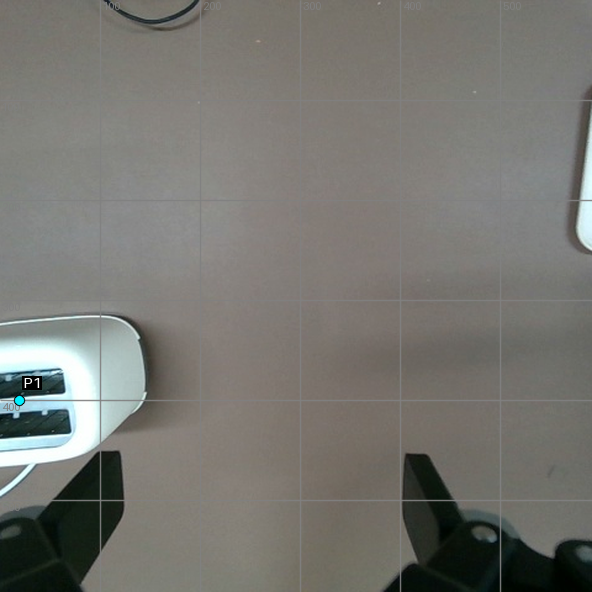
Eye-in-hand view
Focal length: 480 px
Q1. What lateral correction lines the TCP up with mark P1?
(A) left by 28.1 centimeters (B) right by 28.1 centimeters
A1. A

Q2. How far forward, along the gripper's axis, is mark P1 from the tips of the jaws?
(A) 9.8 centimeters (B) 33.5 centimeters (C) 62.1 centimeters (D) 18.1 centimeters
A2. B

